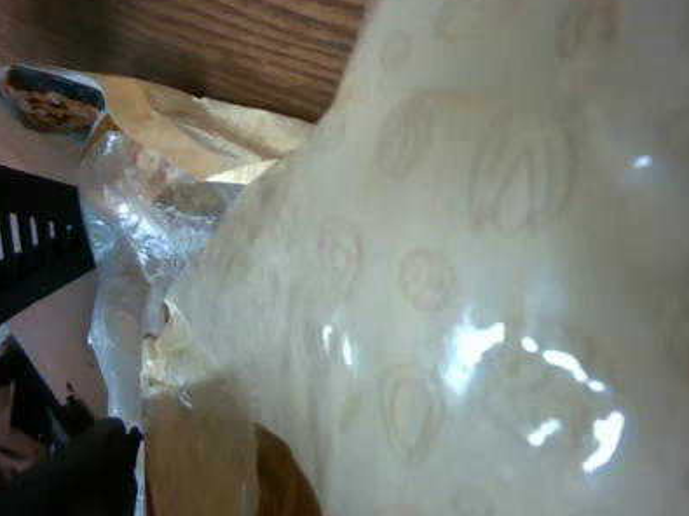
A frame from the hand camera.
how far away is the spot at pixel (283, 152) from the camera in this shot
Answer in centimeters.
12.2 centimeters
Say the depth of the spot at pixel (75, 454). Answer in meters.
0.079 meters
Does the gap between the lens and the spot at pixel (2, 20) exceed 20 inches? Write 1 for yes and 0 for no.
0
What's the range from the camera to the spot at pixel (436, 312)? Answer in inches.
2.6 inches
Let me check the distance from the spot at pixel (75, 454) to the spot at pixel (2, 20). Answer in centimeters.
25.5 centimeters
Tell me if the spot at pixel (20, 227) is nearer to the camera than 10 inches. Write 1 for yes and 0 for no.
1
